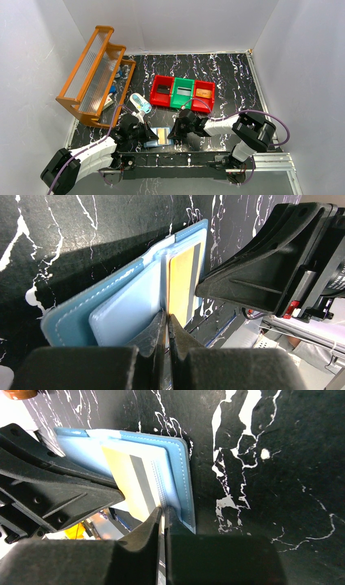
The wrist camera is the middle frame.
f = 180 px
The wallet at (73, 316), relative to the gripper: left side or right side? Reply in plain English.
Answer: With respect to the fingers, the wallet at (73, 316) is located on the left.
